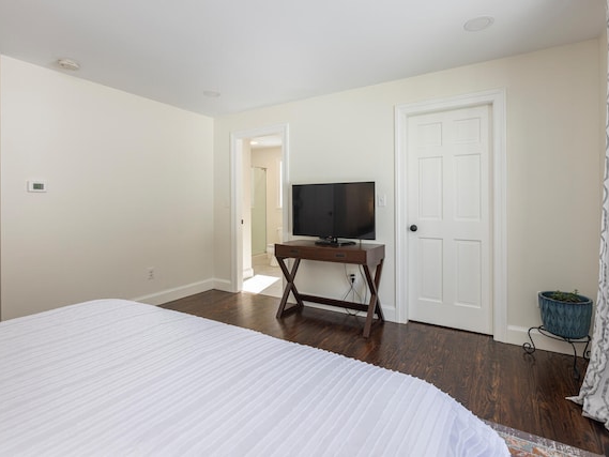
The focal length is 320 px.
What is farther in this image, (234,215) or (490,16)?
(234,215)

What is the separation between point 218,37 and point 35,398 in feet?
7.55

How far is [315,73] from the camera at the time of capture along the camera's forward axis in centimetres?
285

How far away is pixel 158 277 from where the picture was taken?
3.75 metres

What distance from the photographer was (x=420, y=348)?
248 cm

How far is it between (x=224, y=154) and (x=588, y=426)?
4.17 meters

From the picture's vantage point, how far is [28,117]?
272cm

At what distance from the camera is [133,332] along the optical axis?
1292mm

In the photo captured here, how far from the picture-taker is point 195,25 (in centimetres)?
213

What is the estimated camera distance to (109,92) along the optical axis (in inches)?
127

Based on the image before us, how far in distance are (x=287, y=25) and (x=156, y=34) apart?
3.04 ft

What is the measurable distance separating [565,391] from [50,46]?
423cm

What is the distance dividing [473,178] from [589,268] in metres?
1.06

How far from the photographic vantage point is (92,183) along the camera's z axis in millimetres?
3155

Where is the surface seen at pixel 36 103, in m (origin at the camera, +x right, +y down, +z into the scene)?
(-2.28, -1.07, 2.78)

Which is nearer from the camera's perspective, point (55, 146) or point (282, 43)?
point (282, 43)

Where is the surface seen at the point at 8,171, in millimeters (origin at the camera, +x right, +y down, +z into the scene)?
(-2377, -455, 2627)

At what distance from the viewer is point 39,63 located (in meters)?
2.73

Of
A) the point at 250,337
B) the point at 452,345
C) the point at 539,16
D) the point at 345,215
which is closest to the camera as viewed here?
the point at 250,337

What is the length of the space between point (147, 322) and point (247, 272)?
12.1 feet

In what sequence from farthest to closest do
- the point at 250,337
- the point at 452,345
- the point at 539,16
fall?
the point at 452,345 > the point at 539,16 > the point at 250,337

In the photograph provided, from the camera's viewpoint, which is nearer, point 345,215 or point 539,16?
point 539,16

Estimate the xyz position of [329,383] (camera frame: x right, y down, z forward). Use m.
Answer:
(0.07, 0.44, 0.89)
